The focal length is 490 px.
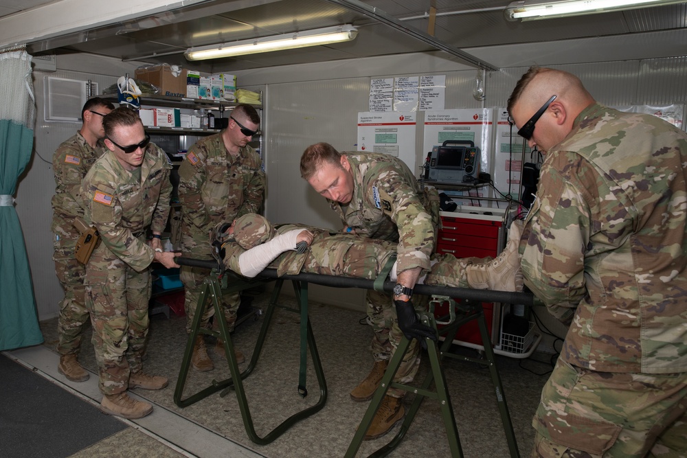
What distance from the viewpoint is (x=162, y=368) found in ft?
11.4

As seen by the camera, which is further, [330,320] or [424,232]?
[330,320]

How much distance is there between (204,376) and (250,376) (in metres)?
0.32

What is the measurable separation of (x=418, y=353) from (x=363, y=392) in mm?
693

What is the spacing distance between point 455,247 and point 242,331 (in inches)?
76.3

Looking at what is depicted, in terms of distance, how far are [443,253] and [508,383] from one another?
1046 mm

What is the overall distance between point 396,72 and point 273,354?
2.67 meters

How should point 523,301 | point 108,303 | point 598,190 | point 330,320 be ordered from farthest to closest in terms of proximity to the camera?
1. point 330,320
2. point 108,303
3. point 523,301
4. point 598,190

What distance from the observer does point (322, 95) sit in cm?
489

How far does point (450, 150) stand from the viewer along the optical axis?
400 centimetres

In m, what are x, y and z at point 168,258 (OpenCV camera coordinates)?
(-1.00, 0.17, 2.79)

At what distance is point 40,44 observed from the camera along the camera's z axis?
10.6 feet

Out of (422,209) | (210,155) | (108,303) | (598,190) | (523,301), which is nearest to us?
(598,190)

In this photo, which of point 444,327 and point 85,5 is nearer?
point 444,327

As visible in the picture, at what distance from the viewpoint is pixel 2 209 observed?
11.6 feet

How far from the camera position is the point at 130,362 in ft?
10.4

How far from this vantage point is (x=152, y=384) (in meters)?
3.16

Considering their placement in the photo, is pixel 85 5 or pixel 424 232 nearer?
pixel 424 232

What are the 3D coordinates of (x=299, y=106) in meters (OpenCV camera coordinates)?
(-0.46, -1.27, 5.06)

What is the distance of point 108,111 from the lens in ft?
11.3

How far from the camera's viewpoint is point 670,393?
1378mm

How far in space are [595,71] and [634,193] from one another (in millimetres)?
2723

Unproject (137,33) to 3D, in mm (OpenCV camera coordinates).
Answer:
(-1615, -1532, 3826)
